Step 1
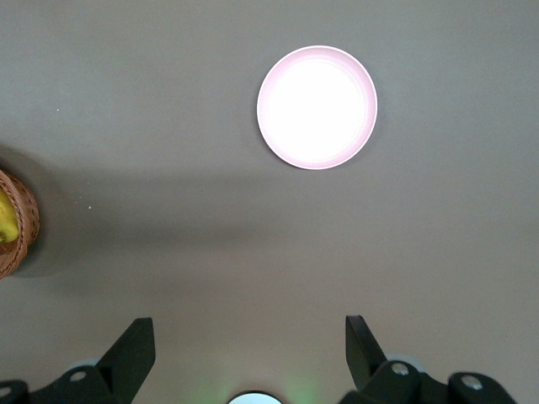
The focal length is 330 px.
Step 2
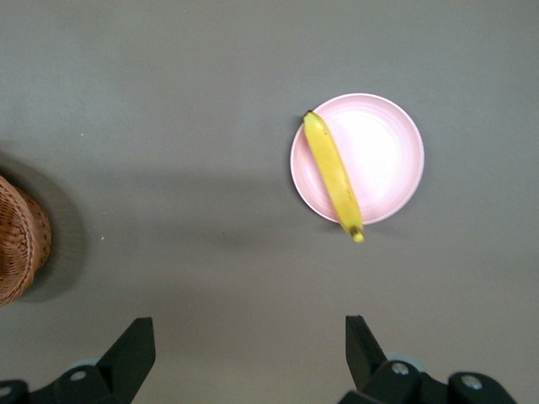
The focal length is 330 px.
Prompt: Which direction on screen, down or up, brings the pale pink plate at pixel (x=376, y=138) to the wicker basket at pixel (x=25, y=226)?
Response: down

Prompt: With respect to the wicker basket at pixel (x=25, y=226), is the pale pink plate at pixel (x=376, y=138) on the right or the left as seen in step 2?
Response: right

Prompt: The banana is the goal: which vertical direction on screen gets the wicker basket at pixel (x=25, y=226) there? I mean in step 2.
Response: up

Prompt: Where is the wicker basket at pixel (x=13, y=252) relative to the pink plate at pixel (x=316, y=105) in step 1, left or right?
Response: left

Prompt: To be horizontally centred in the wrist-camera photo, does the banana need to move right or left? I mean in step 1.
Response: right

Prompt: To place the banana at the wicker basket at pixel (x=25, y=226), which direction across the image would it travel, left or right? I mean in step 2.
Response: left

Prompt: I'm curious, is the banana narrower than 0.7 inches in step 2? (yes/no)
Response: no

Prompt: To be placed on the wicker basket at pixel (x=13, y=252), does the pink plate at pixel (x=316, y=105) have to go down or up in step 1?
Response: down

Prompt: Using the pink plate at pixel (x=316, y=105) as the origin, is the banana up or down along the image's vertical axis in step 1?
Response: down

